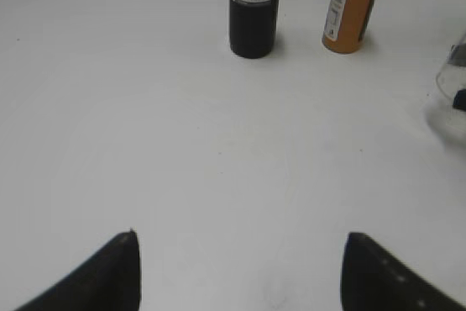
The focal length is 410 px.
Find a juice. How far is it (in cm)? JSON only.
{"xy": [353, 6], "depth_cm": 47.8}
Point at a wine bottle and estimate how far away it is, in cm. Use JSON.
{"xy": [254, 6], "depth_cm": 46.6}
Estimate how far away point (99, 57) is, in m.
0.516
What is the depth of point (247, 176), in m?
0.394
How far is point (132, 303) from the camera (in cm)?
11.2
